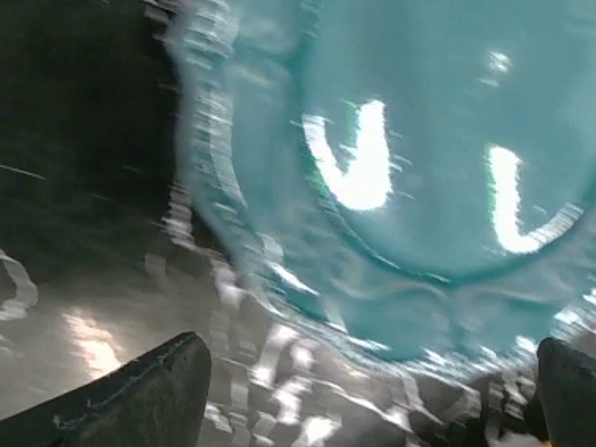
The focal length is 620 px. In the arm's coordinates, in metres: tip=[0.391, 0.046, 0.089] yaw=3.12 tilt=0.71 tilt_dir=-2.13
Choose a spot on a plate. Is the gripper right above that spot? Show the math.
Plate: at (453, 83)
Going straight down, the gripper lands at: (309, 287)
Gap right in the image ≈ 0.057 m
Gap up in the image ≈ 0.063 m
Image right, in the arm's axes = (cos(yaw), sin(yaw)) = (cos(3.12), sin(3.12)) = (-1.000, 0.022)
Image up, in the arm's axes = (-sin(yaw), cos(yaw)) = (-0.022, -1.000)
Move = gap right × image right + gap up × image up = 0.057 × (-1.000, 0.022) + 0.063 × (-0.022, -1.000) = (-0.058, -0.062) m
New position = tip + move = (0.391, 0.046) + (-0.058, -0.062) = (0.333, -0.016) m
Length of the move = √((-0.058)² + (-0.062)²) = 0.085 m
Lined up (within 0.02 m)? 0.085 ≥ 0.02, so no
